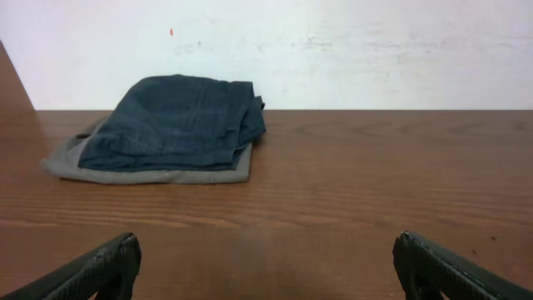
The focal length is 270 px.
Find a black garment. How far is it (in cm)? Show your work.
Pixel: (184, 123)
Opposite edges: (105, 123), (263, 122)
Span in the image = √((263 − 105)² + (123 − 122)²) = 158 px
Actual span ≈ 24.5 cm
Distance = focal length × actual span / span in the image = 270 × 24.5 / 158 = 41.9 cm
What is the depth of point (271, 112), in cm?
60.0
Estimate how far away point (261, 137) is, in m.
0.504
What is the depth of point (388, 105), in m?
0.610
